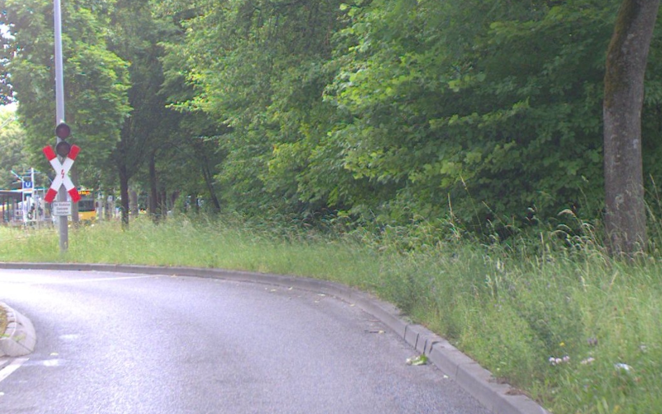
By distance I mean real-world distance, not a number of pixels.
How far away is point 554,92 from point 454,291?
21.7 feet

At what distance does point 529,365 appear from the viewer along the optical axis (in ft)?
48.4

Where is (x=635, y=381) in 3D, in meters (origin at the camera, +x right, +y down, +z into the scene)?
(1.79, 1.02, 12.90)

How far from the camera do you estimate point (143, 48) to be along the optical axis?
63197 millimetres

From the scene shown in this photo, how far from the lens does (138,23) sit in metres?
63.2

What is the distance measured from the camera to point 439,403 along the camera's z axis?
47.5 ft

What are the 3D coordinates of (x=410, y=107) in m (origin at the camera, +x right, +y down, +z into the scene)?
(0.97, -1.19, 26.55)

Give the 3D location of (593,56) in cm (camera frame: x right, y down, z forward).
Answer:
(286, -163, 2387)

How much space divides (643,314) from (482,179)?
8.97m

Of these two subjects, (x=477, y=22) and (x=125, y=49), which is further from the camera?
(x=125, y=49)

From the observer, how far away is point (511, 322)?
17627mm

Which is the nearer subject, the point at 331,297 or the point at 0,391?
the point at 0,391

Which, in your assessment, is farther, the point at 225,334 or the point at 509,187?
the point at 509,187

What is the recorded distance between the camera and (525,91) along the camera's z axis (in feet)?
80.2

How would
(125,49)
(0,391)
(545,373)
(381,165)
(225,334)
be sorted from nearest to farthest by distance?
(545,373) → (0,391) → (225,334) → (381,165) → (125,49)

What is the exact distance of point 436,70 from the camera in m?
24.9

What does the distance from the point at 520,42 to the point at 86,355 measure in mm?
7365

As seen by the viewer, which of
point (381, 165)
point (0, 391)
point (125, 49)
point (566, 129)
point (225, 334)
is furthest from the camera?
point (125, 49)

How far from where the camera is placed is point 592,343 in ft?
46.6

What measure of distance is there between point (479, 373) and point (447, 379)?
0.32 meters

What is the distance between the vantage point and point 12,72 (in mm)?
54284

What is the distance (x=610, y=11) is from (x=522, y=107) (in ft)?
4.69

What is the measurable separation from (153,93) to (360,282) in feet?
121
